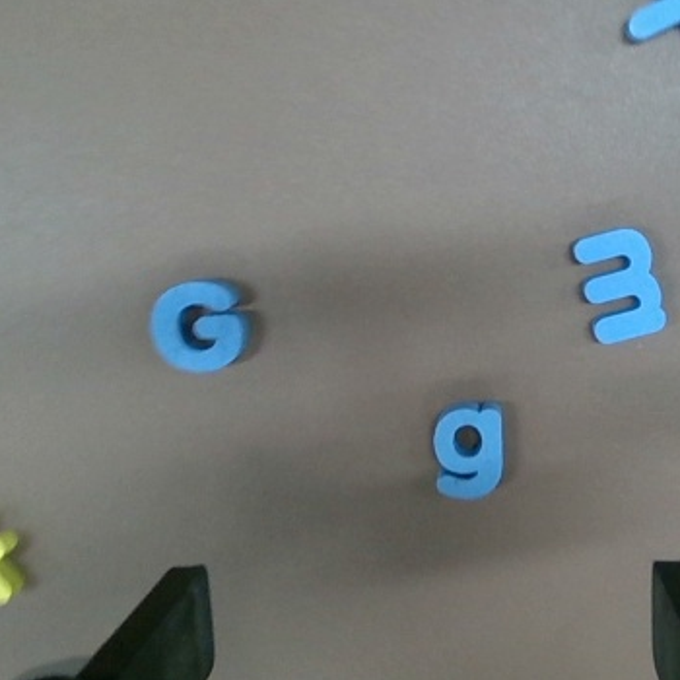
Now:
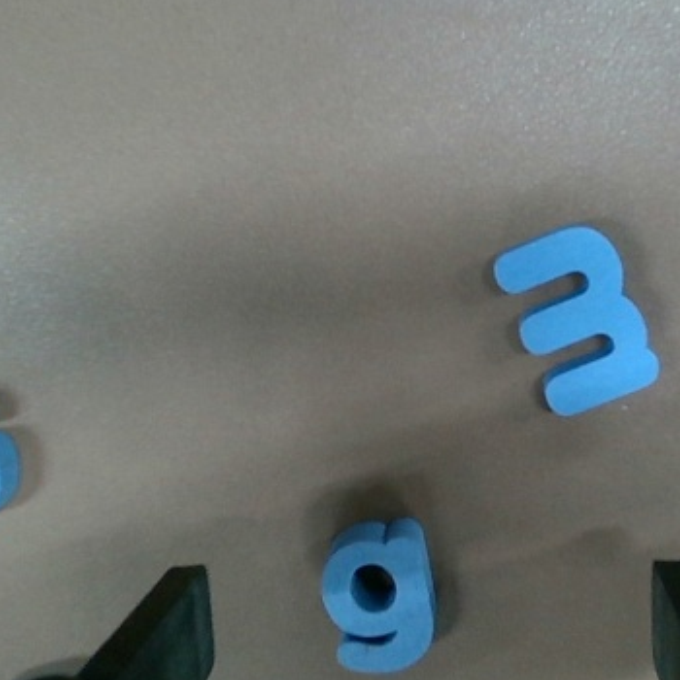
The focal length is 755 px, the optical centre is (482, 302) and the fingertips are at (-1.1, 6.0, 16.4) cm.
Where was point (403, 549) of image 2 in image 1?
[490, 417]
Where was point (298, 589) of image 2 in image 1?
[413, 441]
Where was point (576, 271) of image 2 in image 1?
[623, 255]
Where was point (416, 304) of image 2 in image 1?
[522, 264]
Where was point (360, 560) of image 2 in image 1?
[462, 421]
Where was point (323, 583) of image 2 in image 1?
[435, 434]
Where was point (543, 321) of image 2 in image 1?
[598, 283]
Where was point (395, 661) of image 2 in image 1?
[473, 492]
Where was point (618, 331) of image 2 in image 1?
[644, 295]
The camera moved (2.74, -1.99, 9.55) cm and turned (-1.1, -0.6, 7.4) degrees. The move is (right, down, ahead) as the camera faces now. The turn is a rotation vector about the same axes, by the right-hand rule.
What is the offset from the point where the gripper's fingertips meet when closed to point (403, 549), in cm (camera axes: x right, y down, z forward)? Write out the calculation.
Same point in image 1: (490, 417)
Lens distortion: small
With the camera's turn undone = (490, 417) rotated by (1.1, 0.6, -7.4) degrees = (512, 400)
Shift in y = 400 − 549 = -149 px
Pixels from centre = 400 − 302 = 98 px
Depth = (focal length × move down − pixels from centre × move ahead) ÷ shift = (755 × (-1.99) − 98 × 9.55) ÷ (-149) = (-1502.45 − 935.9) ÷ (-149) = -2438.35 ÷ (-149) = 16.4 cm
Right of the camera = (x − centre x) × depth ÷ focal length = (403 − 482) × 16.4 ÷ 755 = -1.7 cm
Down from the camera = (y − centre y) × depth ÷ focal length = (549 − 302) × 16.4 ÷ 755 = 5.4 cm
Offset = (right, down, depth) − fingertips = (-1.7, 5.4, 16.4) − (-1.1, 6.0, 16.4) = (-0.6, -0.6, 0.0) cm
Between the fingers? yes
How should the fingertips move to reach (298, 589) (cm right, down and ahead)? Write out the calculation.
Same point in image 1: (413, 441)
Lens distortion: small
With the camera's turn undone = (413, 441) rotated by (1.1, 0.6, -7.4) degrees = (439, 433)
Shift in y = 433 − 589 = -156 px
Pixels from centre = 433 − 302 = 131 px
Depth = (focal length × move down − pixels from centre × move ahead) ÷ shift = (755 × (-1.99) − 131 × 9.55) ÷ (-156) = (-1502.45 − 1251.05) ÷ (-156) = -2753.5 ÷ (-156) = 17.7 cm
Right of the camera = (x − centre x) × depth ÷ focal length = (298 − 482) × 17.7 ÷ 755 = -4.3 cm
Down from the camera = (y − centre y) × depth ÷ focal length = (589 − 302) × 17.7 ÷ 755 = 6.7 cm
Offset = (right, down, depth) − fingertips = (-4.3, 6.7, 17.7) − (-1.1, 6.0, 16.4) = (-3.2, 0.7, 1.3) cm
Between the fingers? maybe
